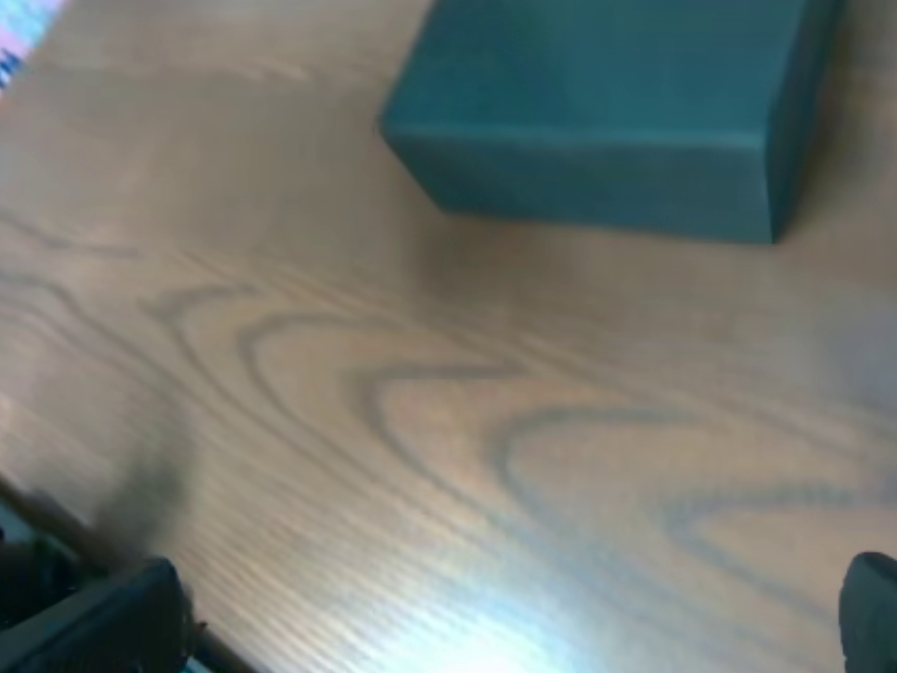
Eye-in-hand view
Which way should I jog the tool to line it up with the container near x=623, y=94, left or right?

My answer: right.

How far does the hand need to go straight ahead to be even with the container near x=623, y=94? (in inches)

9.8 in in the pointing direction.

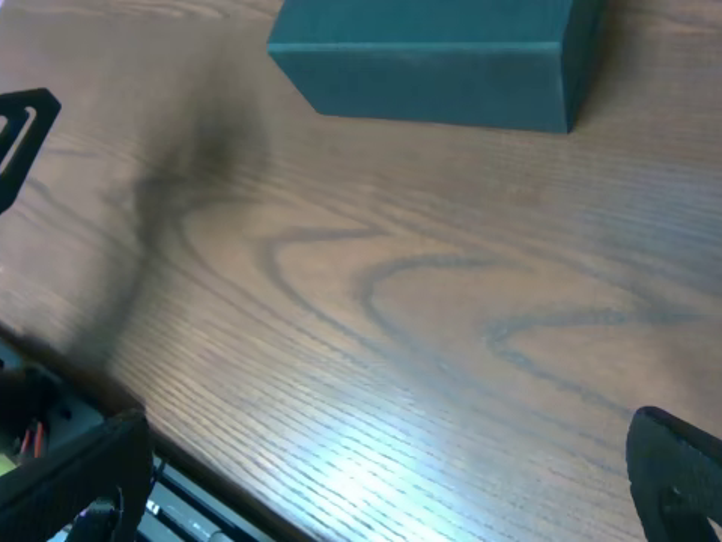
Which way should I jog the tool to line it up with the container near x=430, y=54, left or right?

My answer: right.

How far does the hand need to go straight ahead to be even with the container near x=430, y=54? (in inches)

9.4 in in the pointing direction.

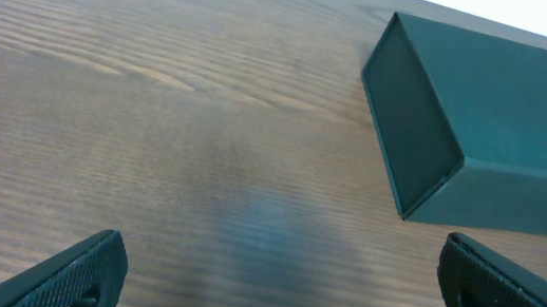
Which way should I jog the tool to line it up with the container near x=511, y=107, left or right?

My answer: right.

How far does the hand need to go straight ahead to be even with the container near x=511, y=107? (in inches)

7.2 in in the pointing direction.

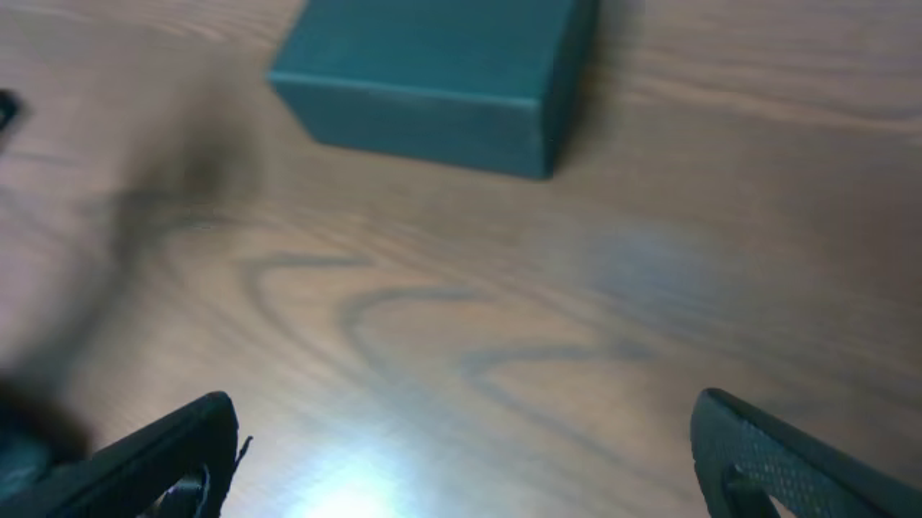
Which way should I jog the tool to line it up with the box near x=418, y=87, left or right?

My answer: left.

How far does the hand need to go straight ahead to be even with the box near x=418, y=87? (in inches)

9.3 in in the pointing direction.

